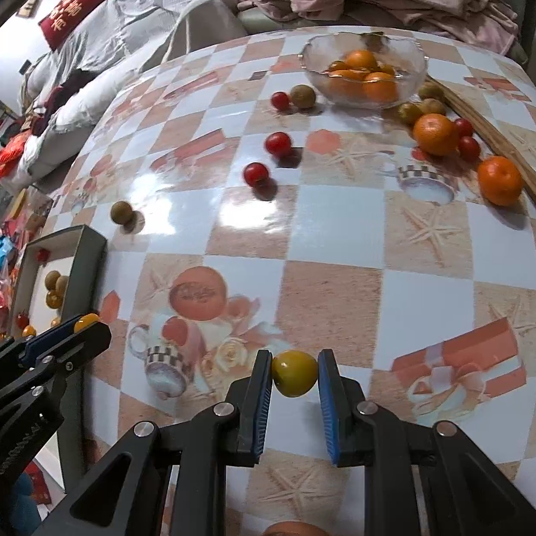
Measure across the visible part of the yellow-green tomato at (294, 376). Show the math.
Actual size ≈ 2.1 cm
Edge pixels: (294, 350), (294, 397)
Apparent size = 397 - 350 = 47 px
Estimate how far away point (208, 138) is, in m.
0.24
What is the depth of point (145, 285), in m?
0.20
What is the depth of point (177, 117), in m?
0.27
